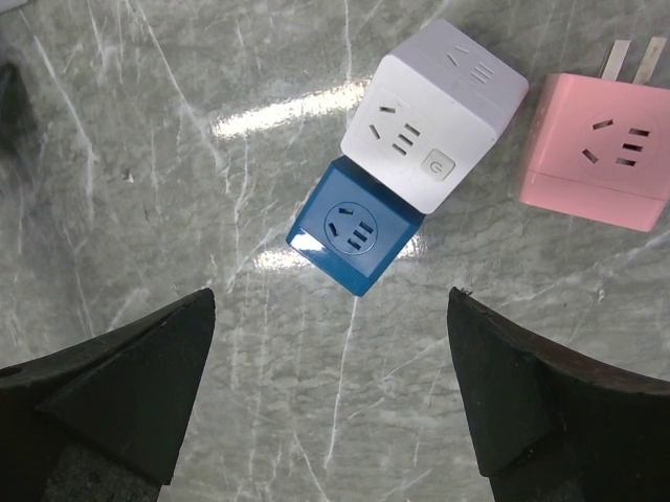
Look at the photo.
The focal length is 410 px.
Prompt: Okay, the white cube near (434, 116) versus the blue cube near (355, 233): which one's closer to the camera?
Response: The white cube

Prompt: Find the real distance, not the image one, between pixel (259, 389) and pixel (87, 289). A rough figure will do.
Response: 207 mm

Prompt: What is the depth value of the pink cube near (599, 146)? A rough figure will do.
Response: 176 mm

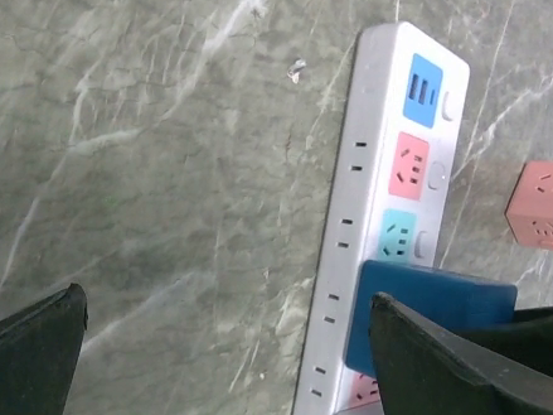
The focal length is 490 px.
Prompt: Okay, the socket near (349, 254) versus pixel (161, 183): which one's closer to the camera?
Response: Pixel (161, 183)

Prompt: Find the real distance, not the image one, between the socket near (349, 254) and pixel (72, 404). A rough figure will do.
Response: 159 mm

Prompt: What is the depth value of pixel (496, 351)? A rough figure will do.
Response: 195 mm

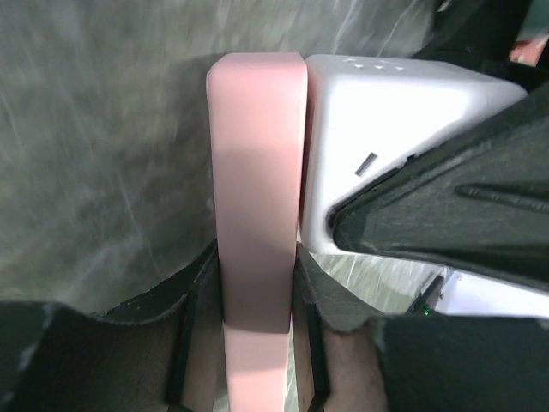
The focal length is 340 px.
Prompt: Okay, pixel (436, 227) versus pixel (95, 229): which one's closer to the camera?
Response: Pixel (436, 227)

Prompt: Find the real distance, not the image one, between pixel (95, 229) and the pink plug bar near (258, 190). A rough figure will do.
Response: 60 mm

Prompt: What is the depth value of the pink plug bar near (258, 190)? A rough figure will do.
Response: 103 mm

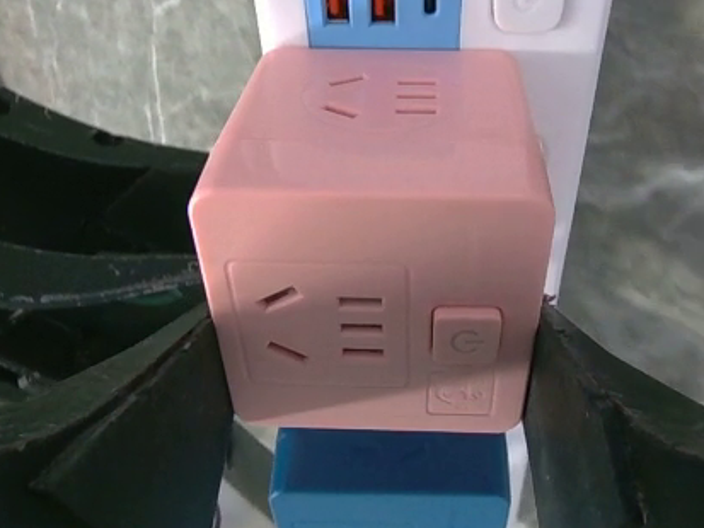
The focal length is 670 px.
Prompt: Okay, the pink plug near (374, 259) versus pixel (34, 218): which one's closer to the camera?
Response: The pink plug near (374, 259)

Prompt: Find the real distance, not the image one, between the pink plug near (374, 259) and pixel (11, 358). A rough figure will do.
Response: 116 mm

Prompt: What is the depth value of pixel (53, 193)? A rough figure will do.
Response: 215 mm

